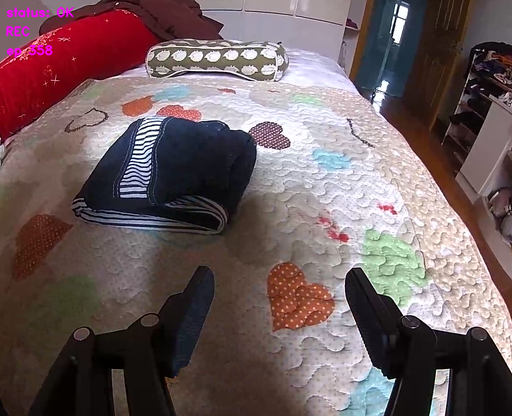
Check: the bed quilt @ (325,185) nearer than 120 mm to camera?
no
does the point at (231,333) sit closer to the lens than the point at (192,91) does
yes
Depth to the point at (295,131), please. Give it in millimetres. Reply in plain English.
The camera's distance to the point at (295,131) comes out to 388 mm.
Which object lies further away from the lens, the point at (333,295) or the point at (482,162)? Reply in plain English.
Between the point at (333,295) and the point at (482,162), the one lying at greater depth is the point at (482,162).
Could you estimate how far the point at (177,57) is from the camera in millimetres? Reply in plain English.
The distance from the camera to the point at (177,57) is 583 mm.
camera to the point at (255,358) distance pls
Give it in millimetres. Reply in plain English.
The image puts the point at (255,358) at a depth of 148 mm.
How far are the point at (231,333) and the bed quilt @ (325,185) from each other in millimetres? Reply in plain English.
distance from the point at (231,333) to the bed quilt @ (325,185) is roughly 199 mm
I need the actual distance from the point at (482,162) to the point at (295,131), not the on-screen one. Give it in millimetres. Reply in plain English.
distance from the point at (482,162) to the point at (295,131) is roughly 1475 mm
